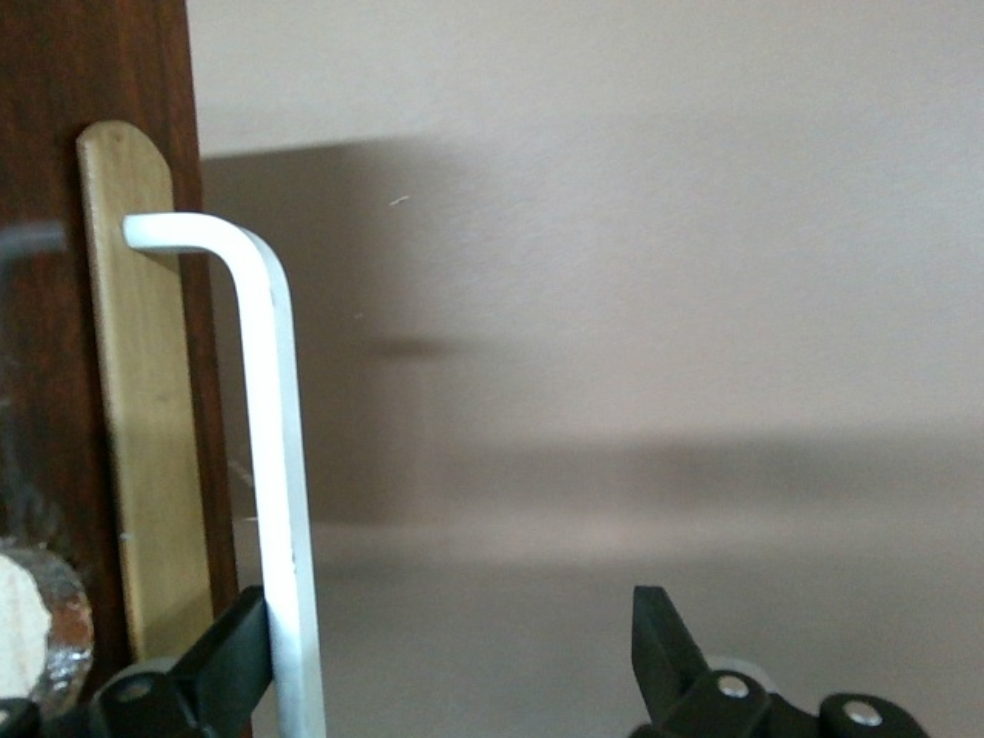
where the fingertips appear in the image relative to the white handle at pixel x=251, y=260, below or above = below
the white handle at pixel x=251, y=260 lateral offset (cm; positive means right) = -4.4
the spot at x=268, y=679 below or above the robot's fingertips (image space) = below
